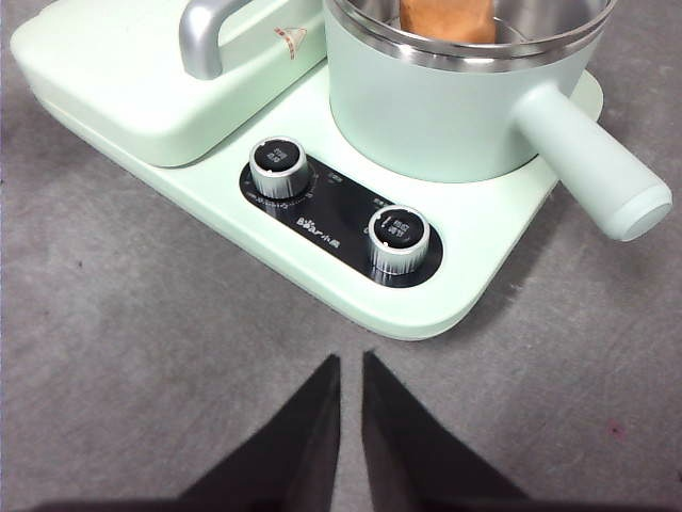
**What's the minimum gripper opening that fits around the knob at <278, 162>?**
1.3 inches

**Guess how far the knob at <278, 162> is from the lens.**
10.9 inches

